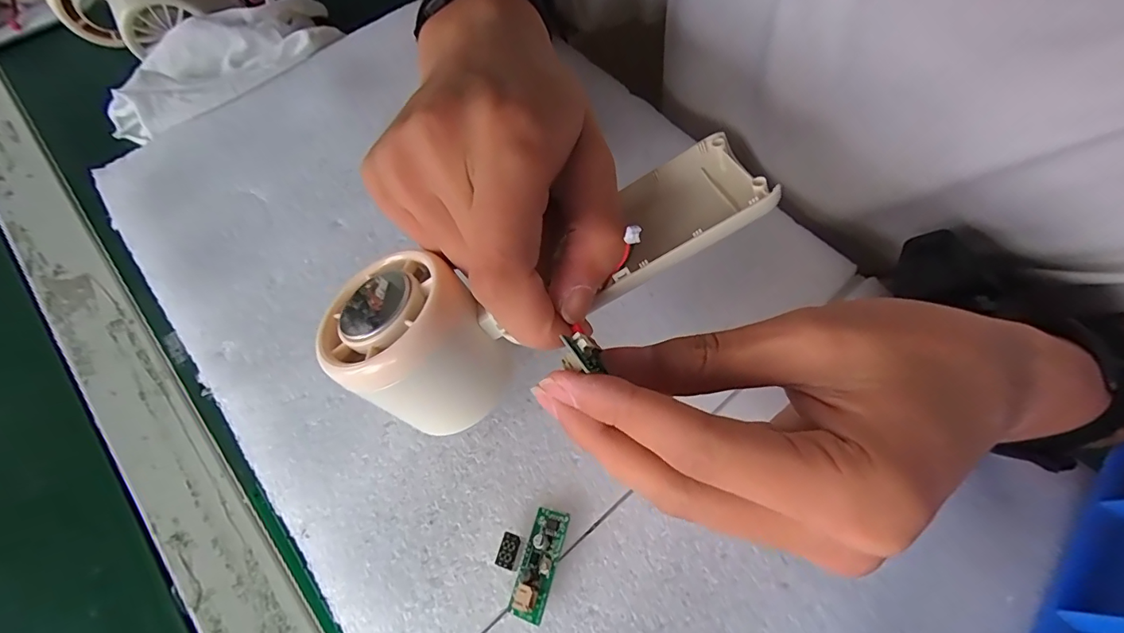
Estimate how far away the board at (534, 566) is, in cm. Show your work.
Edge pixels: (555, 510), (521, 619)
Actual size ≈ 4.3 cm
Size in the image = √((555 − 521)² + (619 − 510)²) = 114 px
Focal length ≈ 480 px
Distance = focal length × actual size ÷ size in the image = 480 × 4.3 ÷ 114 = 18.1 cm
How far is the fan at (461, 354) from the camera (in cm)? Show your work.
Edge pixels: (361, 398), (724, 134)
Actual size ≈ 16.4 cm
Size in the image = √((724 − 361)² + (398 − 134)²) = 449 px
Distance = focal length × actual size ÷ size in the image = 480 × 16.4 ÷ 449 = 17.5 cm
